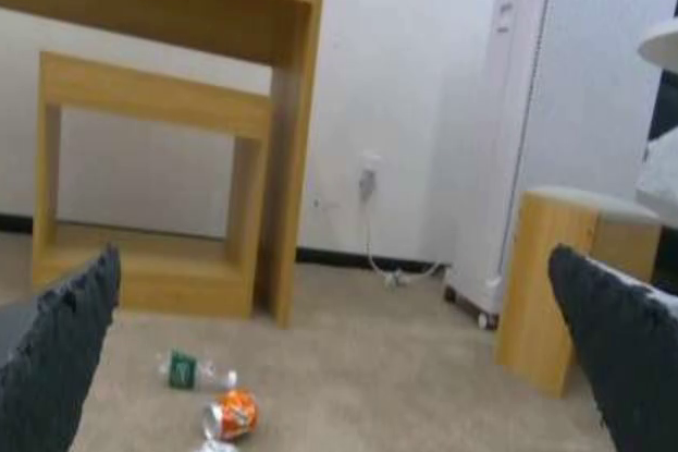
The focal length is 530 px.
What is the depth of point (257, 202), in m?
1.482
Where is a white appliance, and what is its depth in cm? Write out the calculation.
Location: (567, 93)
Edges: (474, 111), (643, 150)
Apparent span = sqrt((643 - 474)^2 + (150 - 111)^2) = 173 px
Actual span: about 59.1 cm
Distance from the camera = focal length * actual span / apparent span = 530 * 59.1 / 173 = 181.1 cm
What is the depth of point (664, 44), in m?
1.210
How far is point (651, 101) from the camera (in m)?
1.828
